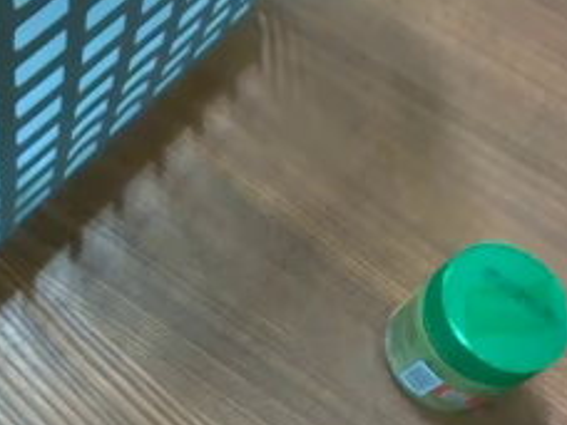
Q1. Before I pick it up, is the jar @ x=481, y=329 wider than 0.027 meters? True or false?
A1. True.

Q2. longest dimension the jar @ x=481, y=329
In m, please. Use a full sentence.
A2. Taking its longest dimension, the jar @ x=481, y=329 measures about 0.098 meters.

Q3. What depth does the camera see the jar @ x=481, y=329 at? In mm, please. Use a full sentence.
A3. The distance between the lens and the jar @ x=481, y=329 is 375 millimeters.

